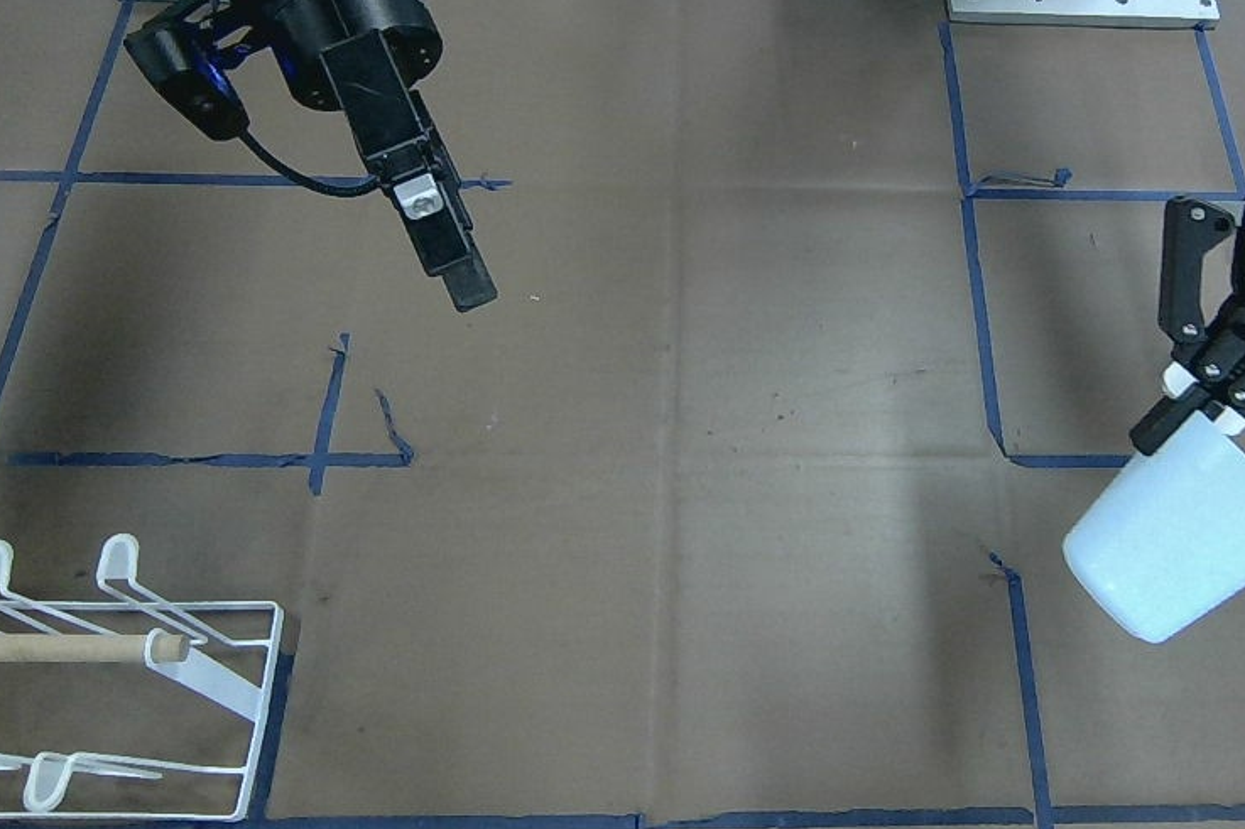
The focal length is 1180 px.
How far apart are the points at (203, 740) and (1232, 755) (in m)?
0.661
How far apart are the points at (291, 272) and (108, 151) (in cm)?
20.0
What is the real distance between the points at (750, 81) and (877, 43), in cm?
12.3
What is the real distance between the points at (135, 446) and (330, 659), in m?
0.219
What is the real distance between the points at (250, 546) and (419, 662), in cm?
14.7
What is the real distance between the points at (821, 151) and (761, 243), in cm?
10.8
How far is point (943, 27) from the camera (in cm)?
107.1
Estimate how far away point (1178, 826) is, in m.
0.745
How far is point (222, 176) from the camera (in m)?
0.954
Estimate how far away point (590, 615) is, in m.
0.797
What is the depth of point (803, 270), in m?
0.940
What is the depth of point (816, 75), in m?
1.035
